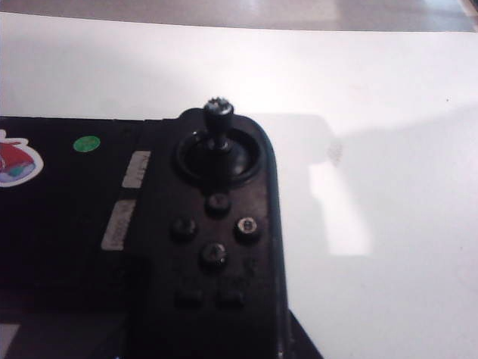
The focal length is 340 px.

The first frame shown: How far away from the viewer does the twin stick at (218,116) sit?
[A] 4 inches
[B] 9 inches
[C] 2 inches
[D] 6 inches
[A] 4 inches
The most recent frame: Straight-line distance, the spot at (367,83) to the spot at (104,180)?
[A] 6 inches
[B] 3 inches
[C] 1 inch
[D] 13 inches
[A] 6 inches
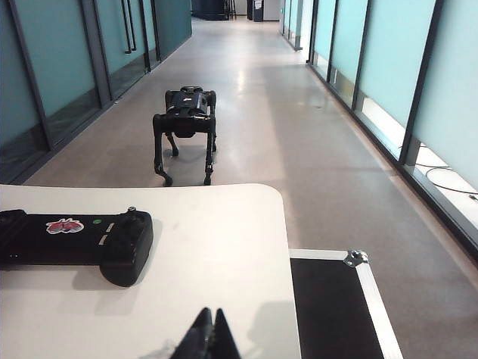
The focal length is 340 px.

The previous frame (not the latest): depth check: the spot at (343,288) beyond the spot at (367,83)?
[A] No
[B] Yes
[A] No
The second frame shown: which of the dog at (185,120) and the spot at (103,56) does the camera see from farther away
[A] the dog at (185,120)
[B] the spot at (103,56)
[B] the spot at (103,56)
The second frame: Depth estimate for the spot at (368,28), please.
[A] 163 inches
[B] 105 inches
[B] 105 inches
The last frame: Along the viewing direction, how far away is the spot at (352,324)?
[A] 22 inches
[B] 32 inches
[A] 22 inches
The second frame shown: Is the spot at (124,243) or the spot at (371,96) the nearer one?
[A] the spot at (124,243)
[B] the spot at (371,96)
[A] the spot at (124,243)
